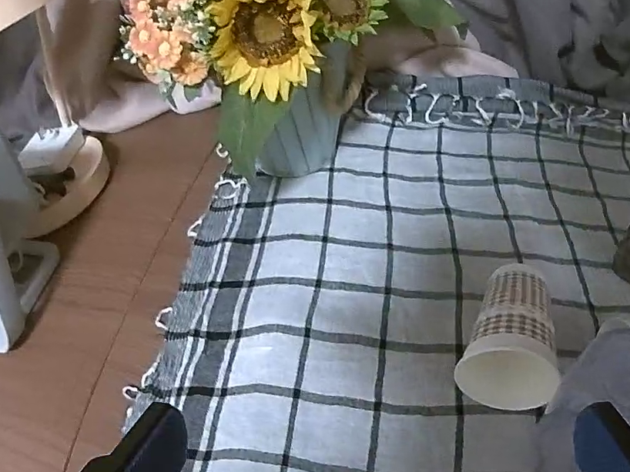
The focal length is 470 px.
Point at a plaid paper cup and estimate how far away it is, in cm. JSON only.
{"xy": [511, 339], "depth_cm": 29.5}
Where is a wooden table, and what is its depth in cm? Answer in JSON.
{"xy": [1, 427], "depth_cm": 31.0}
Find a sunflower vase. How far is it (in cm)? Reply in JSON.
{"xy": [301, 127], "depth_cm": 45.7}
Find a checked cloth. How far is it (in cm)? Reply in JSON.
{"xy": [355, 366], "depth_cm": 35.9}
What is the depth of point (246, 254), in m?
0.43
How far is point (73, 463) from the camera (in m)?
0.30
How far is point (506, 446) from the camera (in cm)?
31.4
